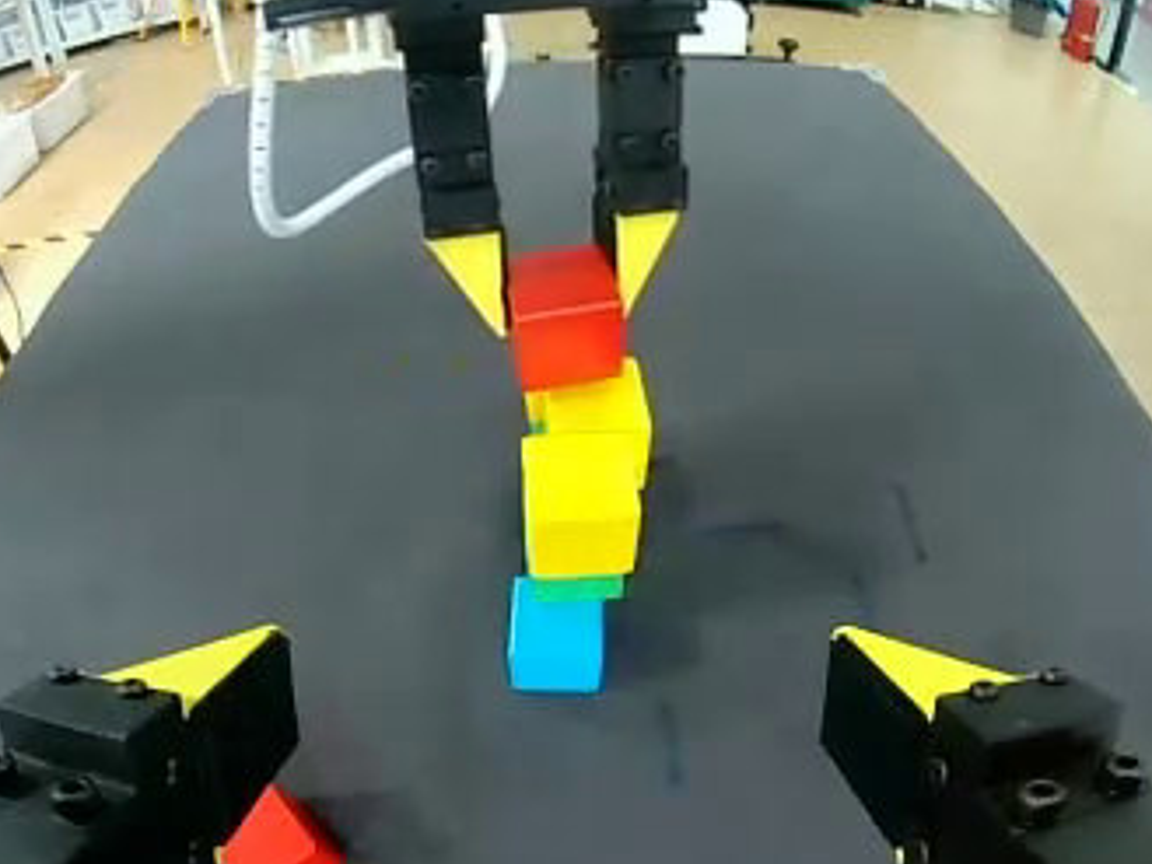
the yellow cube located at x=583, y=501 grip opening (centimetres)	3.0
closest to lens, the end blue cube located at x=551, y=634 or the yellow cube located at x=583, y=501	yellow cube
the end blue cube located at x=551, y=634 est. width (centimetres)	3.0
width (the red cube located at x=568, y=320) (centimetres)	3.1
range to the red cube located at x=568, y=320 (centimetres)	20.5
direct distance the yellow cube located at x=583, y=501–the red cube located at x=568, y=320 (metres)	0.050
